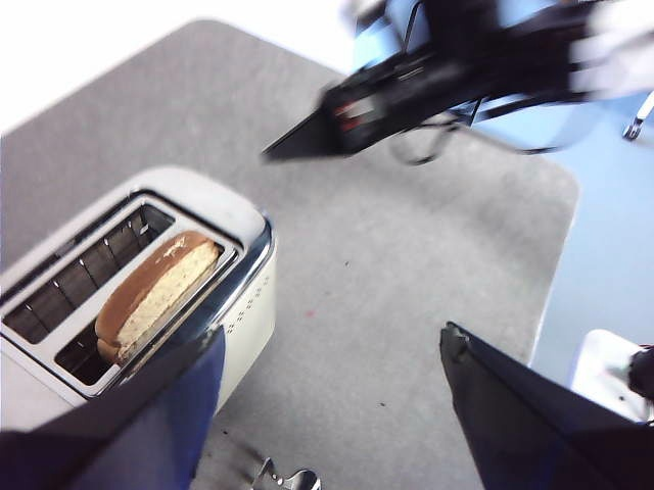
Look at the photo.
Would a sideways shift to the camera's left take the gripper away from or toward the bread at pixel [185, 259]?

Toward

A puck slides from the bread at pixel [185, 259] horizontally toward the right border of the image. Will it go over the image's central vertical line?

Yes

